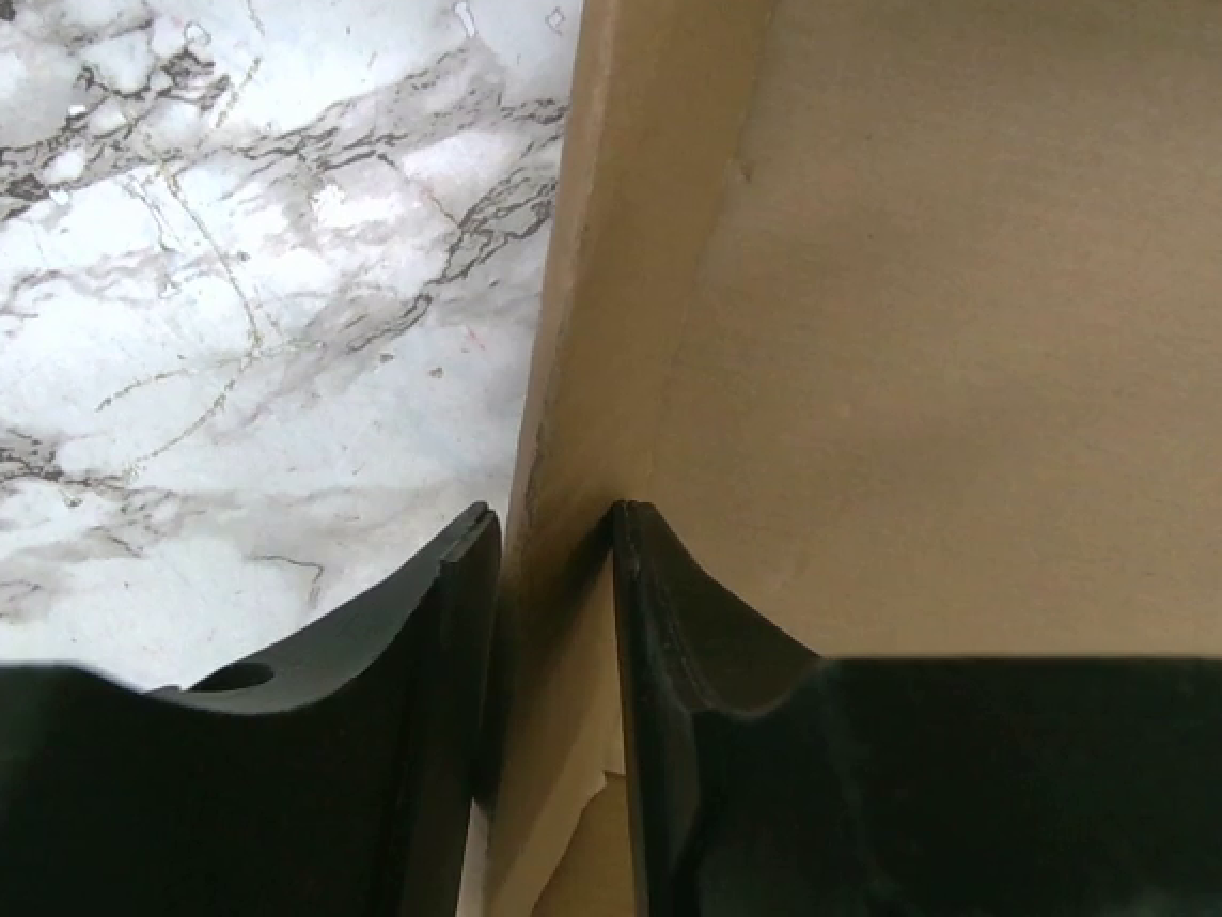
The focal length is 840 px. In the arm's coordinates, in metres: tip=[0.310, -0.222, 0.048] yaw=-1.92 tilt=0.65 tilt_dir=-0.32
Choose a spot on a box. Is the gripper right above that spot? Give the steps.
Box: at (911, 298)
Going straight down, the gripper lands at: (557, 519)
Gap right in the picture: about 0.067 m
Gap up in the picture: about 0.038 m
Picture right, in the arm's axes = (cos(yaw), sin(yaw)) = (cos(-1.92), sin(-1.92)) = (-0.342, -0.940)
Picture up, in the arm's axes = (-sin(yaw), cos(yaw)) = (0.940, -0.342)
Move = gap right * picture right + gap up * picture up = 0.067 * (-0.342, -0.940) + 0.038 * (0.940, -0.342) = (0.013, -0.076) m
Target = tip + move = (0.310, -0.222) + (0.013, -0.076) = (0.323, -0.298) m
Distance to move = sqrt(0.013^2 + (-0.076)^2) = 0.077 m
Lined up (within 0.02 m)? 0.077 >= 0.02, so no
